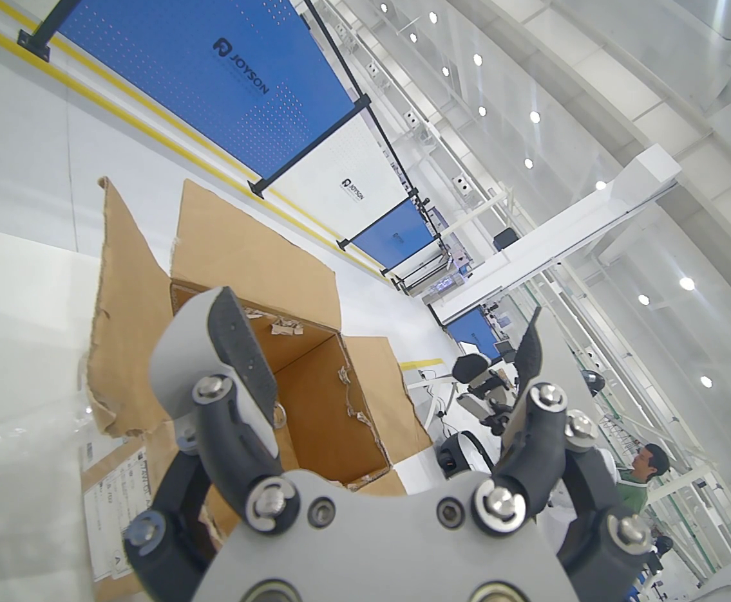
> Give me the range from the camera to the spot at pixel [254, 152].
233.2 centimetres
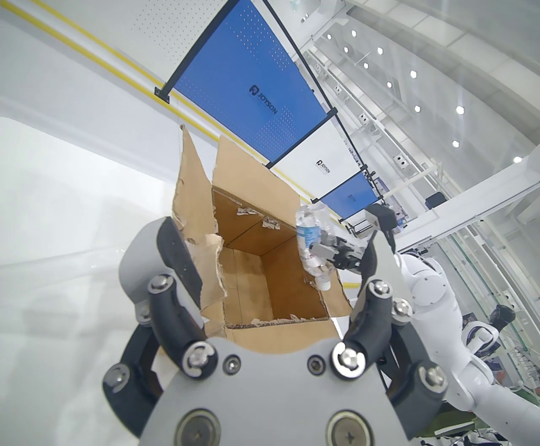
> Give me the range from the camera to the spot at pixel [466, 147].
502.2 centimetres
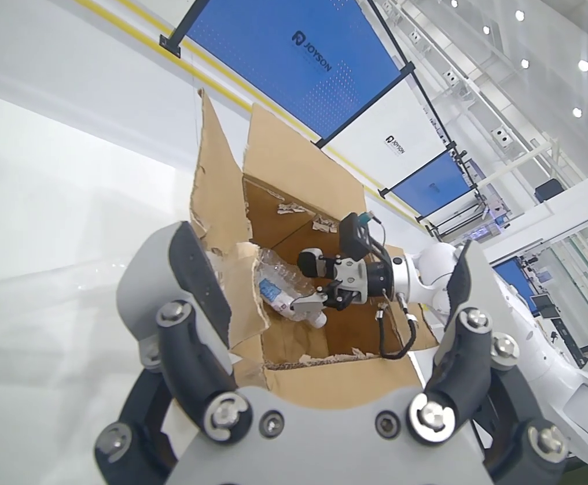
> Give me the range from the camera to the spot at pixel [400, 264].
39.8 centimetres
